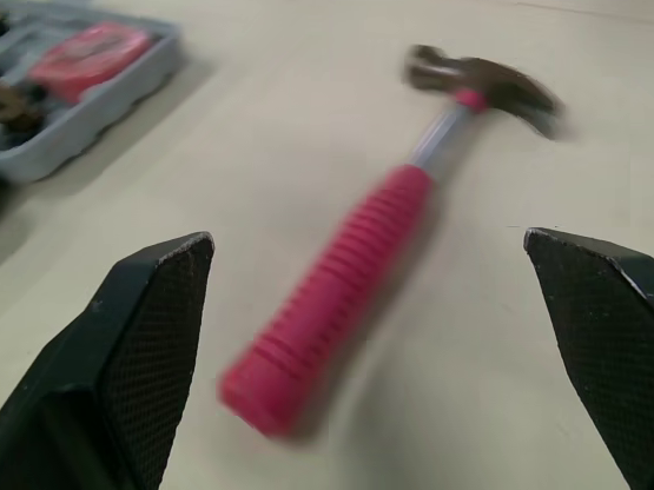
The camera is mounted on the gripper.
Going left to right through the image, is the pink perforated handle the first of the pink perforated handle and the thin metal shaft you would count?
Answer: yes
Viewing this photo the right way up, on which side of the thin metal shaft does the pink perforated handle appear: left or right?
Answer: left
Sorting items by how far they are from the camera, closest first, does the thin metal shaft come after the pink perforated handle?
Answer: yes
